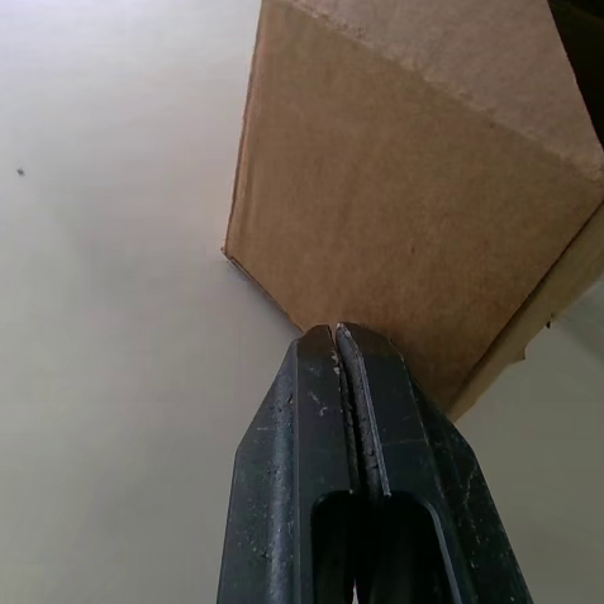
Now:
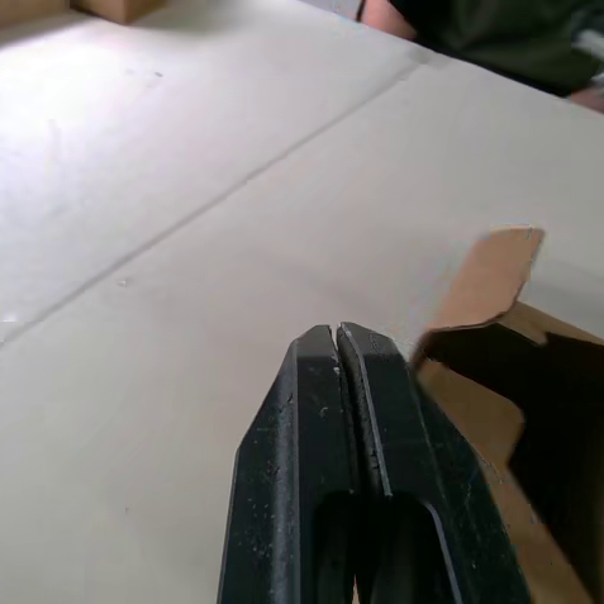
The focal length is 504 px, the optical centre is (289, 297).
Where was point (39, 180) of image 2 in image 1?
out of view
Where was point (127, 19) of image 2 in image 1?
out of view
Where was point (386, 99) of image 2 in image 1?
out of view
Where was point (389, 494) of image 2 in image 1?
on the gripper
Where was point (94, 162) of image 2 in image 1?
out of view
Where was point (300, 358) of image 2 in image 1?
on the gripper
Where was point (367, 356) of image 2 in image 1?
on the gripper
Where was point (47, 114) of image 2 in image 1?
out of view
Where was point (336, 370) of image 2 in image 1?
on the gripper
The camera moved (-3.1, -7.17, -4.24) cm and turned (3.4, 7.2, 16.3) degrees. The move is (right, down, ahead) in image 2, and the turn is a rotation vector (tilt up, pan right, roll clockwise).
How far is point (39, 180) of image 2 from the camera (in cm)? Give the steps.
Match in image 1: out of view, so can't triangulate
Depth by eye ≈ 32.3 cm
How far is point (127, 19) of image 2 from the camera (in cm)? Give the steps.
Match in image 1: out of view, so can't triangulate
Depth by eye ≈ 50.4 cm
